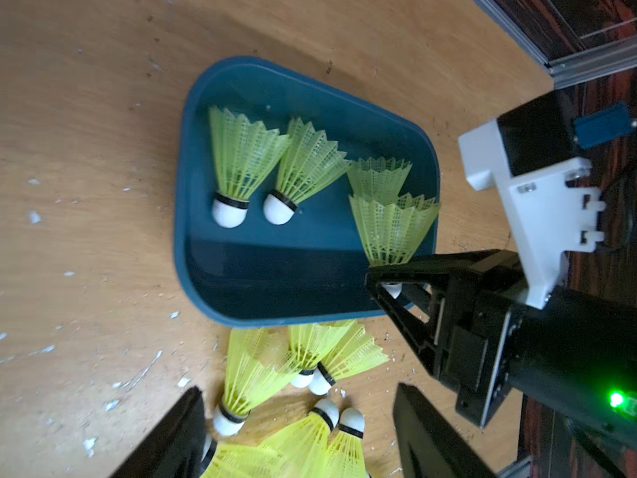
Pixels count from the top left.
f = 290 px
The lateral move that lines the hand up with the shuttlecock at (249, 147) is 3 cm to the left.
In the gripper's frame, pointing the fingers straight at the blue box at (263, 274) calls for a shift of 3 cm to the left and 6 cm down.
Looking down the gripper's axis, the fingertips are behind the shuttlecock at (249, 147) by 15 cm.
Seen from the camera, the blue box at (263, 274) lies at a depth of 27 cm.
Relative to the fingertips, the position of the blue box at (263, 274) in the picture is higher.
